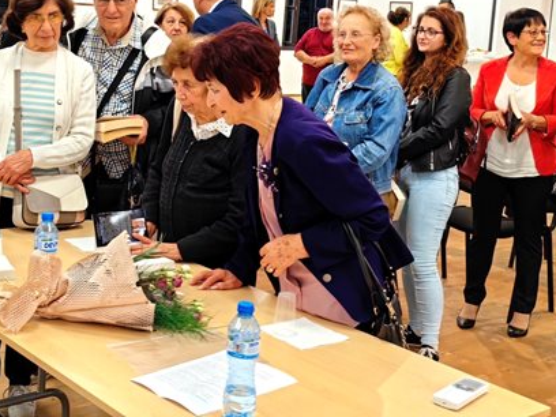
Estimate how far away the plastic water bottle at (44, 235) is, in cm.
282.6
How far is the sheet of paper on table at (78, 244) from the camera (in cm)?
315.6
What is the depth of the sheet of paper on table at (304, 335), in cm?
239.1
